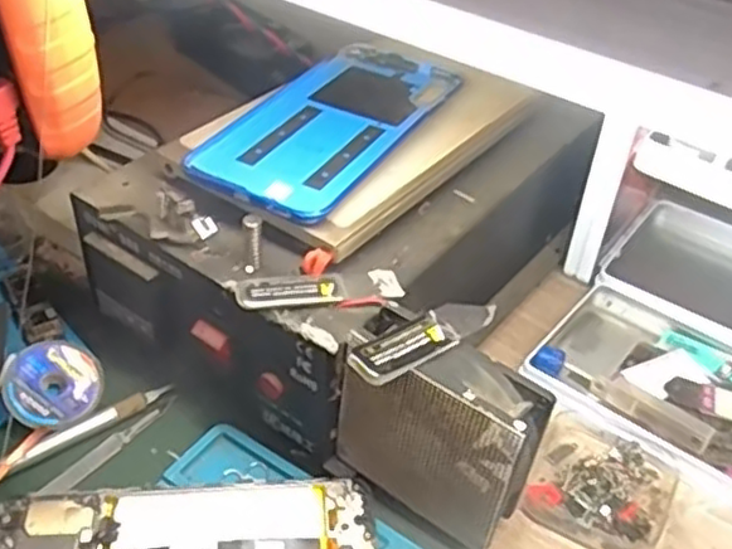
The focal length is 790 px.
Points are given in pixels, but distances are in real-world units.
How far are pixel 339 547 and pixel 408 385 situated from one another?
0.078m

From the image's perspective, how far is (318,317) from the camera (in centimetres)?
32.9

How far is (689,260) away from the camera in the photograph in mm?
515

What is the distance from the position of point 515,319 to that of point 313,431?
0.165 meters

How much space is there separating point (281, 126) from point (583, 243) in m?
0.193

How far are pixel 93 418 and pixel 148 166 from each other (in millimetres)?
127

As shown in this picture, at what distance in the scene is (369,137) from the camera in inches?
15.75

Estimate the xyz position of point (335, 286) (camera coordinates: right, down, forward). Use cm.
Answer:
(-1.3, 0.5, 34.0)

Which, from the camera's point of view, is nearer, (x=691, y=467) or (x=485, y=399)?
(x=485, y=399)

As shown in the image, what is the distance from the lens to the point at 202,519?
13.12 inches

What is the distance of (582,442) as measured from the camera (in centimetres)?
39.5

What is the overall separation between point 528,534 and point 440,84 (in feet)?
0.798

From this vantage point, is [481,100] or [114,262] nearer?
[114,262]

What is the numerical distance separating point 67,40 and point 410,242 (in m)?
0.171

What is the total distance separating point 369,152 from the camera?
38.5 cm

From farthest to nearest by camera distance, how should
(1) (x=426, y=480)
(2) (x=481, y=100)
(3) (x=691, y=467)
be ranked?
(2) (x=481, y=100), (3) (x=691, y=467), (1) (x=426, y=480)

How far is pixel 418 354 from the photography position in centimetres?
30.9

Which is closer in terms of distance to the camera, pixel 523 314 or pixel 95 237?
pixel 95 237

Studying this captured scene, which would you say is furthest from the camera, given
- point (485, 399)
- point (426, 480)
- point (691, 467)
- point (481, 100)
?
point (481, 100)

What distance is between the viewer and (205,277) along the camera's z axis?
0.349 m

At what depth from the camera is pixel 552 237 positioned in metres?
0.501

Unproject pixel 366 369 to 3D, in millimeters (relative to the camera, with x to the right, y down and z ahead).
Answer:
(0, 36, 299)

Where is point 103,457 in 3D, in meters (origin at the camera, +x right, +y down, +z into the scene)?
(-0.124, 0.087, 0.373)
